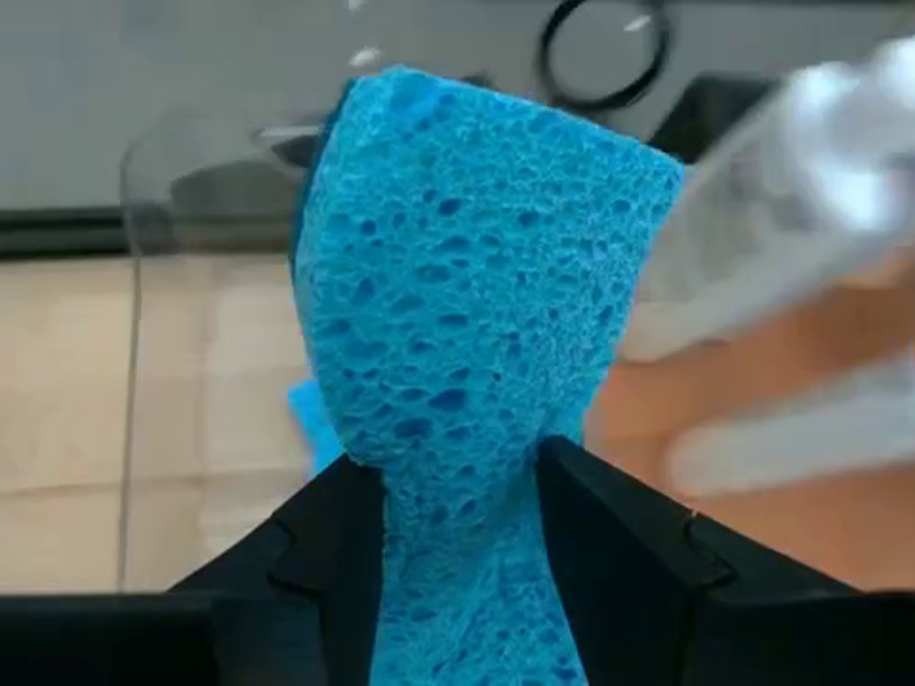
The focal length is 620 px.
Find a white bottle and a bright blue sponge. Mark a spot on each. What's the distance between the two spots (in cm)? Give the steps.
White bottle: pixel (862, 161), depth: about 19.0 cm
Bright blue sponge: pixel (485, 208), depth: about 9.0 cm
Difference in the image plane: about 13.7 cm
Depth difference = 19.0 - 9.0 = 10.0 cm
Total distance = sqrt(difference in the image plane^2 + depth difference^2) = sqrt(13.7^2 + 10.0^2) = 17.0 cm
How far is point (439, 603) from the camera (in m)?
0.102
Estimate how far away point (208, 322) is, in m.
0.315
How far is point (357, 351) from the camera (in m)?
0.090
